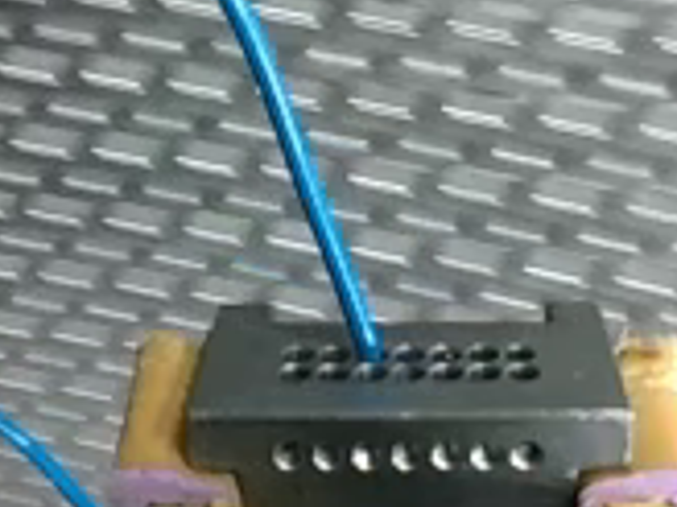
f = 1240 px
**Question:** what depth is pixel [423, 253] at
**Answer:** Around 28.2cm

**Question:** How far is pixel [373, 220] from where the picture was taken?
**Answer:** Around 27.9cm

**Question:** please estimate depth for pixel [476, 216]
**Answer:** Around 27.1cm

**Question:** How do pixel [559, 241] and pixel [183, 323] compare, which is closer to the camera?
**Answer:** Pixel [559, 241]

**Question:** the camera and pixel [6, 455] less than 16cm apart?
**Answer:** No

